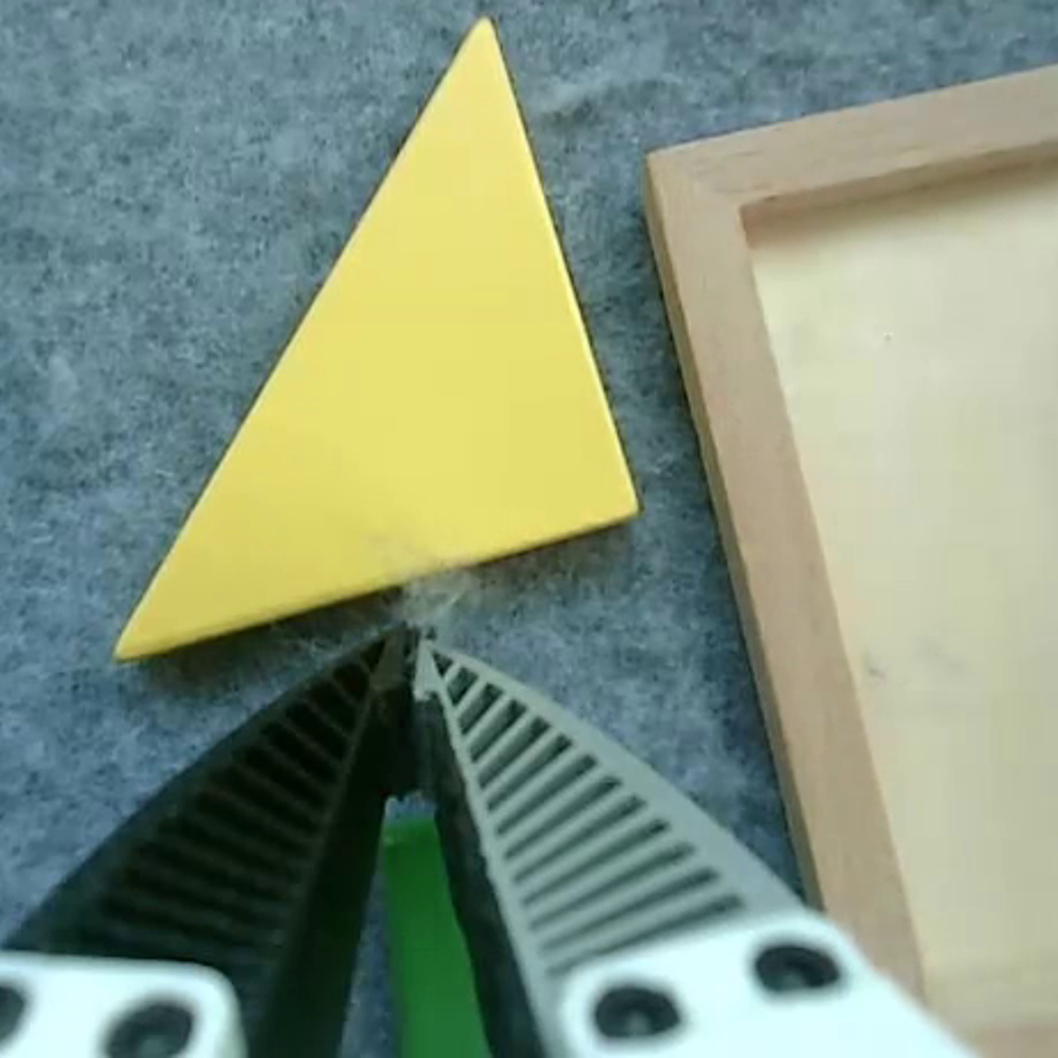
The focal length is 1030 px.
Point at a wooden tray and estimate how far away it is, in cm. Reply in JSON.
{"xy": [937, 294], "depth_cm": 13.4}
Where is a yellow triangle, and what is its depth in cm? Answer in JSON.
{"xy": [428, 432], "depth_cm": 12.9}
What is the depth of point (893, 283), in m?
0.133
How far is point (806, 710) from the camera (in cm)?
12.5
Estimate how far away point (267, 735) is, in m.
0.106
